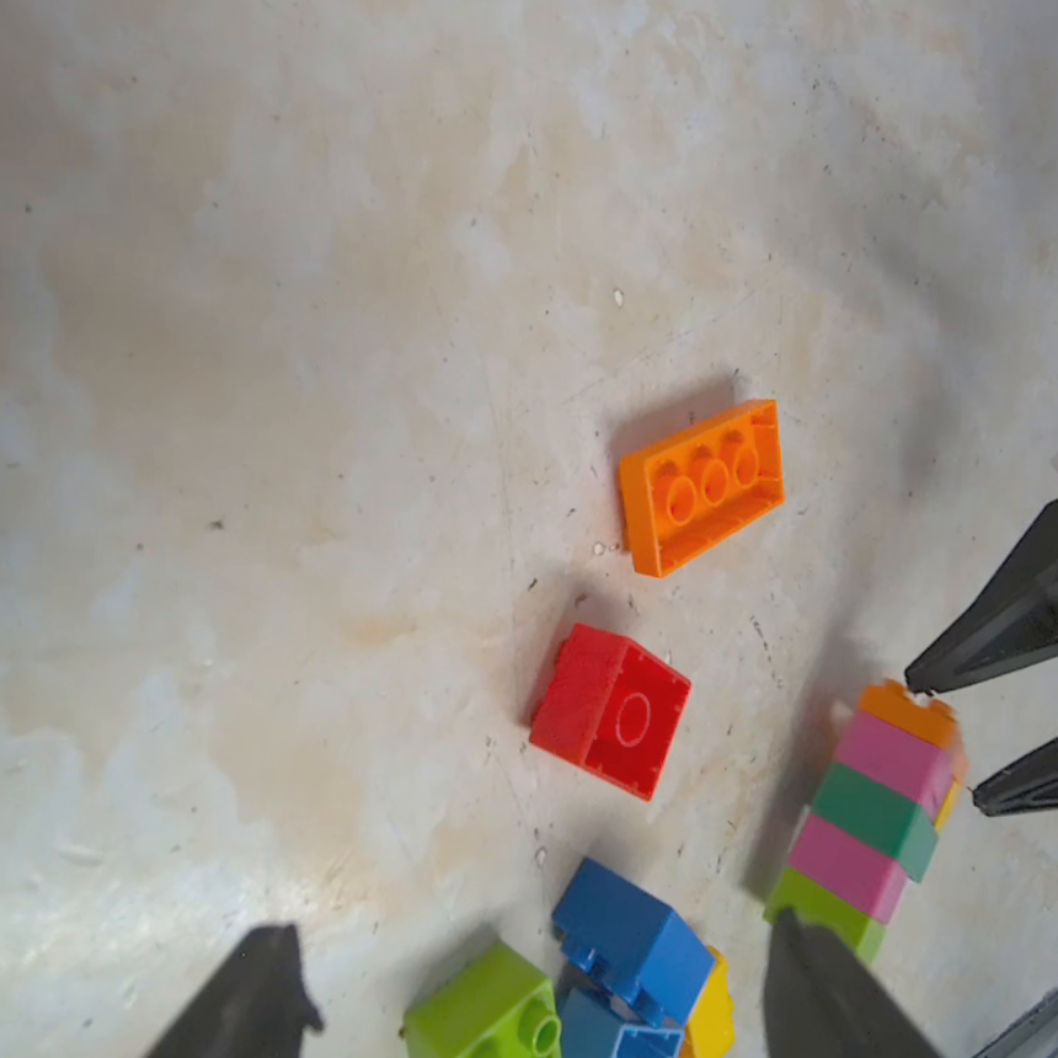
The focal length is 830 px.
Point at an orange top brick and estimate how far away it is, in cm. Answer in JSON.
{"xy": [698, 482], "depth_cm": 23.4}
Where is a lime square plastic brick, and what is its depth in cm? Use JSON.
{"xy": [484, 1031], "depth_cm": 18.9}
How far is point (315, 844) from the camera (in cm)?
17.5
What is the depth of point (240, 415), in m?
0.16
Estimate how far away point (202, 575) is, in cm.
15.4
